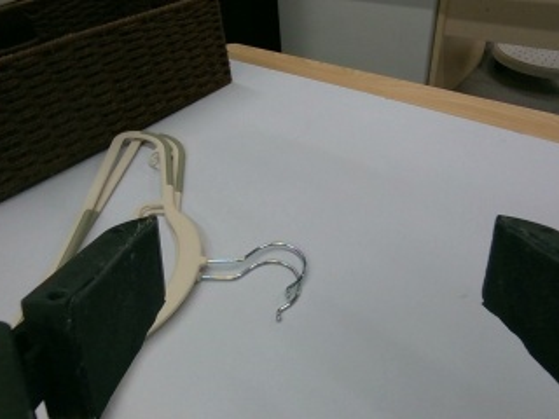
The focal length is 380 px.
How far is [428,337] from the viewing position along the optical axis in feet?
0.76

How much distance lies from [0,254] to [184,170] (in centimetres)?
17.8

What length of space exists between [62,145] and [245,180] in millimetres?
206

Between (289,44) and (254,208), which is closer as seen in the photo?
(254,208)

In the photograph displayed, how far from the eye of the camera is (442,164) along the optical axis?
35.7 cm

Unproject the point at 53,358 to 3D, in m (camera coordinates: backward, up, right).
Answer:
(-0.063, -0.025, -0.037)

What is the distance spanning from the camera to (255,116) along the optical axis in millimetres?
468

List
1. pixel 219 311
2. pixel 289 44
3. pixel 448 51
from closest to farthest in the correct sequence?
pixel 219 311 → pixel 448 51 → pixel 289 44

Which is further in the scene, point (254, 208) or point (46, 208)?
point (46, 208)

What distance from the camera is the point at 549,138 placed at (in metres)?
0.40

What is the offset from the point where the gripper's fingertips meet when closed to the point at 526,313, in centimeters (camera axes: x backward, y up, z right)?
(3.1, -1.6, 4.2)

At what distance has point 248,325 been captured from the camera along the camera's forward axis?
0.841 feet

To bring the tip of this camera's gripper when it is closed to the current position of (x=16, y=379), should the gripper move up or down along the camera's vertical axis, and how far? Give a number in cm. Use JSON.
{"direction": "down", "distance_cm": 1.7}

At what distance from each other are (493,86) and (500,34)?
0.46m

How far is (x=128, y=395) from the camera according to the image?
0.23 m

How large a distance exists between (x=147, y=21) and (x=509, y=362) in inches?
18.22

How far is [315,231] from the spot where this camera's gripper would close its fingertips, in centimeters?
20.2

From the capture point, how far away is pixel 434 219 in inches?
12.07

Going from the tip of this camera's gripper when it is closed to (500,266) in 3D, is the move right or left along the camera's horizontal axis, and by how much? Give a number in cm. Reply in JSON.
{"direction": "right", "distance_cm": 4.1}

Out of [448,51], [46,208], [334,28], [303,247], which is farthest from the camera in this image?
[334,28]

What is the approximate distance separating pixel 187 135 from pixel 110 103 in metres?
0.09

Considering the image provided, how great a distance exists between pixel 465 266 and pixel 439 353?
74 millimetres

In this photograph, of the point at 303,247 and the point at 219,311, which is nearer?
the point at 219,311

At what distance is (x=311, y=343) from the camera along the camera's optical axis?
241 mm

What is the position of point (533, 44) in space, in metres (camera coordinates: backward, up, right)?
(-1.198, 0.535, 0.824)

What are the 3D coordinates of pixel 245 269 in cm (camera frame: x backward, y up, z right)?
(-29.0, -4.6, -2.6)

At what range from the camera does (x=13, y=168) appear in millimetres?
387
